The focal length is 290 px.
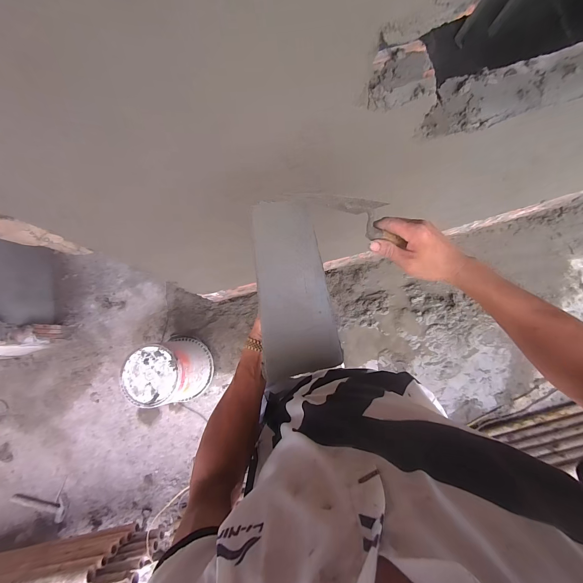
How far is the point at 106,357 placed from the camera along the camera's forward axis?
5.028 feet

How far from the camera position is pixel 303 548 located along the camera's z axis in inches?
7.82

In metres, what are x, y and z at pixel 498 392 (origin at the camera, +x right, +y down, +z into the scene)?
(0.975, 0.473, 1.341)

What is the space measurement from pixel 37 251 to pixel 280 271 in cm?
172.0

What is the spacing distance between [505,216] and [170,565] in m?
1.725

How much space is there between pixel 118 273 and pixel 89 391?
635 mm

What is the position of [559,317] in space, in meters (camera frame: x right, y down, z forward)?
(0.311, 0.030, 0.331)

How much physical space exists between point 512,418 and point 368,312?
0.790 meters

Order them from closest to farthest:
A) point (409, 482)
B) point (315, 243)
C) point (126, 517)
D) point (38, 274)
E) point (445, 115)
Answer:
point (409, 482) < point (315, 243) < point (445, 115) < point (126, 517) < point (38, 274)

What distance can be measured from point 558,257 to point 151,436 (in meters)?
2.223

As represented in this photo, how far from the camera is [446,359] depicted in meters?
1.360

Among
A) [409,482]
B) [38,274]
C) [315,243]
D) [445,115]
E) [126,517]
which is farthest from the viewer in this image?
[38,274]

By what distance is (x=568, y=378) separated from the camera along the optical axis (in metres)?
0.341

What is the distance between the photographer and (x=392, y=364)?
1.412 metres

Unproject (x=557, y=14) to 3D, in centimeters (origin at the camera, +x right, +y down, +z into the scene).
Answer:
(148.2, -154.2, 158.7)

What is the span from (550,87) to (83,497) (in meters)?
2.279

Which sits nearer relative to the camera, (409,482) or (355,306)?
(409,482)

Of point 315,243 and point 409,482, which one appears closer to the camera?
point 409,482

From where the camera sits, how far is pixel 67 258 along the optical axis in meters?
1.637

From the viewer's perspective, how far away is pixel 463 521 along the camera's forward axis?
0.189 meters

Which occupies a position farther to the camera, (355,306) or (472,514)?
(355,306)

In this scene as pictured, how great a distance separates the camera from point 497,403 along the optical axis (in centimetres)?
134.0

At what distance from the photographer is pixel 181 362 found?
1.174 meters
